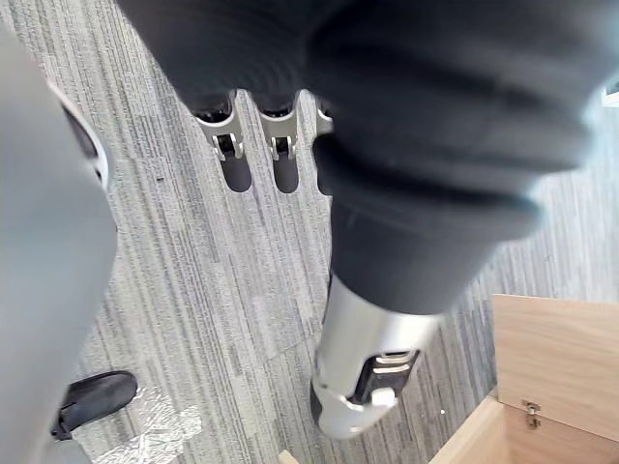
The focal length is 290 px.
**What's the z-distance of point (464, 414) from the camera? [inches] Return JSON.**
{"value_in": 44.8}

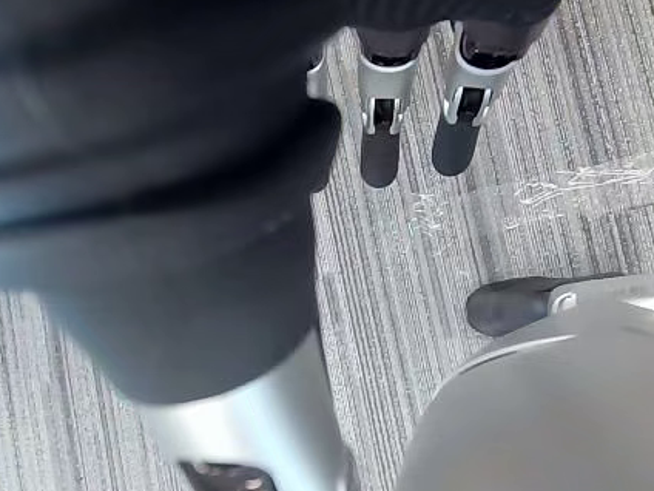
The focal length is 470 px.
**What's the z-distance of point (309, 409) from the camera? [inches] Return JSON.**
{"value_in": 3.4}

